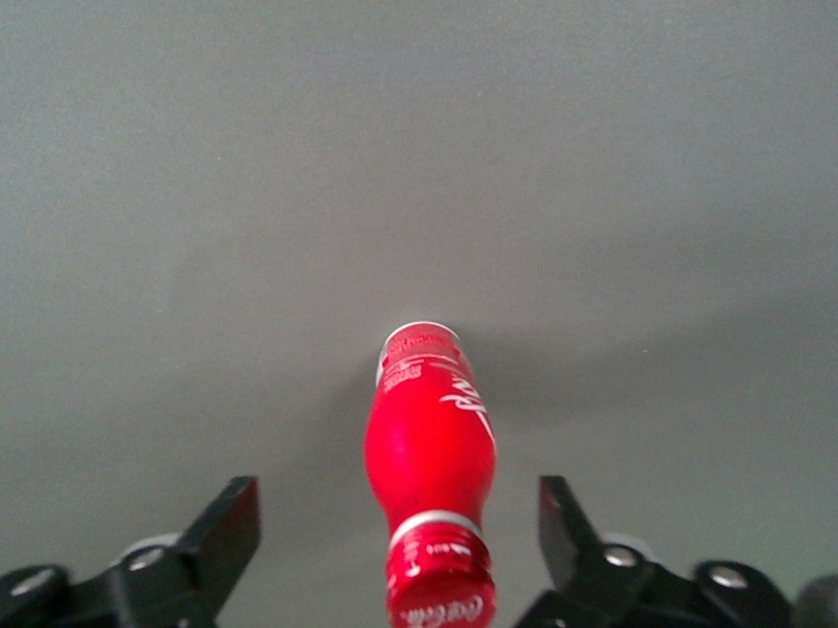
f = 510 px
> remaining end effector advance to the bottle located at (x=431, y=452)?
1.6 cm or so.
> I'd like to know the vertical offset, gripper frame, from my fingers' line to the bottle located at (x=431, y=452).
Estimate: 0.5 cm up.
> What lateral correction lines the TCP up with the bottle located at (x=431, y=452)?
Maybe 1.2 cm right.
